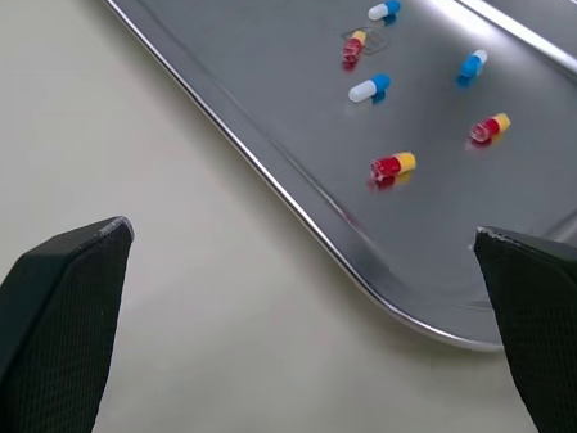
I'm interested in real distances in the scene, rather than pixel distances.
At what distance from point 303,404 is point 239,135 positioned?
9.2 cm

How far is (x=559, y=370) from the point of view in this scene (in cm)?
7.6

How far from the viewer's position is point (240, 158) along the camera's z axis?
0.201 metres

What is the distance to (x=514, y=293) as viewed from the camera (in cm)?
9.0

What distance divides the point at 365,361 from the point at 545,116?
6.11 inches

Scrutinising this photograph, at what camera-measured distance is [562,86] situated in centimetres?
25.1

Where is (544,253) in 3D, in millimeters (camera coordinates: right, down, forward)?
(41, 6, 82)

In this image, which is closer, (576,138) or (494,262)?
(494,262)

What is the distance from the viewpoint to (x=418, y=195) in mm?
199

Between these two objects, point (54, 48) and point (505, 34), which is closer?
point (54, 48)

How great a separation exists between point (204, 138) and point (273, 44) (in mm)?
72

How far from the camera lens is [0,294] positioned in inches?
2.61

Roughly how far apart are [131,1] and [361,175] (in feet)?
0.430

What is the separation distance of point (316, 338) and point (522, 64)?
0.188 meters

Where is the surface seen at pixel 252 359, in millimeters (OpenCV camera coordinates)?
(-11, 44, 154)

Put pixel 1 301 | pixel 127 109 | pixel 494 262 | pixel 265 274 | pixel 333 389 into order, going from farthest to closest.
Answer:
1. pixel 127 109
2. pixel 265 274
3. pixel 333 389
4. pixel 494 262
5. pixel 1 301

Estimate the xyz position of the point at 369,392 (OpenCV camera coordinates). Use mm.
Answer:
(24, 52, 152)

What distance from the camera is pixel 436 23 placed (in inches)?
10.74

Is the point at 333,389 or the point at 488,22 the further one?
the point at 488,22

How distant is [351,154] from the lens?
0.209 m

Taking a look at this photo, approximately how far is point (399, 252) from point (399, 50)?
123mm

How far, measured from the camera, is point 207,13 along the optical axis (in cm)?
25.6

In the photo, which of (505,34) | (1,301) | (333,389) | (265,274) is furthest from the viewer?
(505,34)
